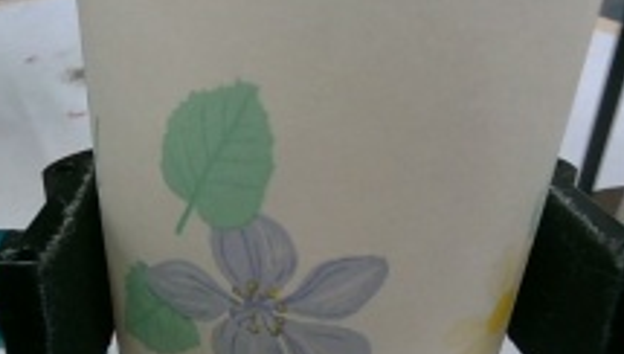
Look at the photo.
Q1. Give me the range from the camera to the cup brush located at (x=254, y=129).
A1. cup brush not visible

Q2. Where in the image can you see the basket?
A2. basket not visible

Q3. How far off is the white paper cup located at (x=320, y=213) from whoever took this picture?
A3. 6.4 cm

